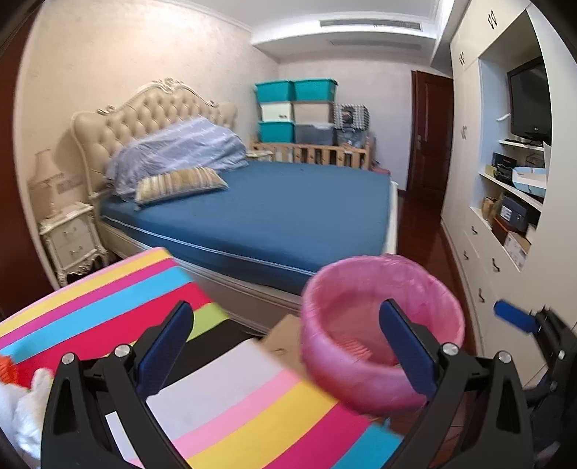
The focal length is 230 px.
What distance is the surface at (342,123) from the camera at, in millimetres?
approximately 2640 millimetres
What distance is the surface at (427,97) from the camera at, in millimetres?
approximately 2463 millimetres
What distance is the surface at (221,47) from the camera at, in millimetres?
approximately 2152 millimetres
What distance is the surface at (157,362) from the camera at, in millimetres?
approximately 66 millimetres
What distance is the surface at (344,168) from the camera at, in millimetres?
approximately 1964 millimetres
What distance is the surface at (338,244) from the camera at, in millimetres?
approximately 718 millimetres
